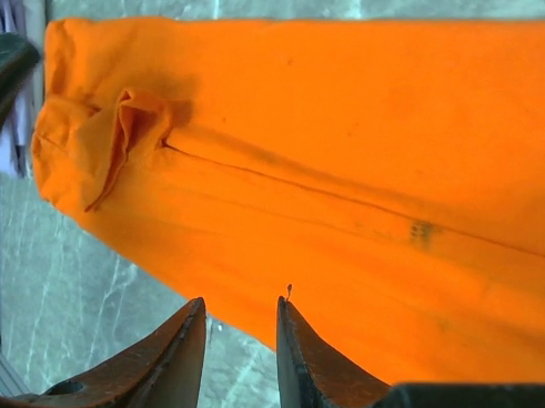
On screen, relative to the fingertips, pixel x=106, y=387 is lower.
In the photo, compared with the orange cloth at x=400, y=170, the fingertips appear lower.
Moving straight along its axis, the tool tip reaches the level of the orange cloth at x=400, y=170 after 8.0 cm.
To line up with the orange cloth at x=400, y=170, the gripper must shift right.
